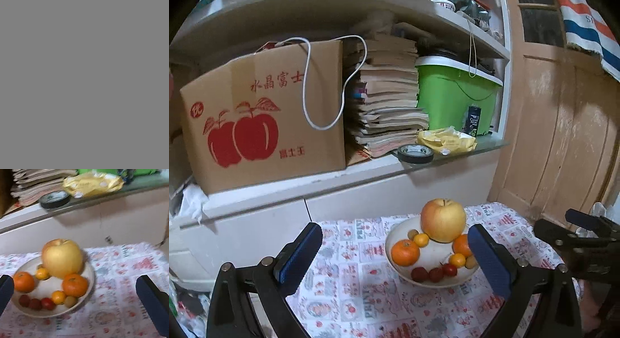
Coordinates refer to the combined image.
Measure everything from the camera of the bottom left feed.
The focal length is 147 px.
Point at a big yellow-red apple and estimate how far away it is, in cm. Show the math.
Position in the image: (62, 257)
Endpoints: (41, 262), (83, 254)
Size in pixels = √((83 − 41)² + (262 − 254)²) = 43 px
Actual size ≈ 9.5 cm
Distance = focal length × actual size ÷ size in pixels = 147 × 9.5 ÷ 43 = 32.5 cm
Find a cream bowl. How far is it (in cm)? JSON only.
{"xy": [90, 282], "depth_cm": 29.2}
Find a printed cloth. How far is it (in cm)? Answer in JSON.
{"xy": [99, 335], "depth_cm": 21.1}
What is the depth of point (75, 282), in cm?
27.5
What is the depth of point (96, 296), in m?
0.281
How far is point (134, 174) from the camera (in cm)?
54.8
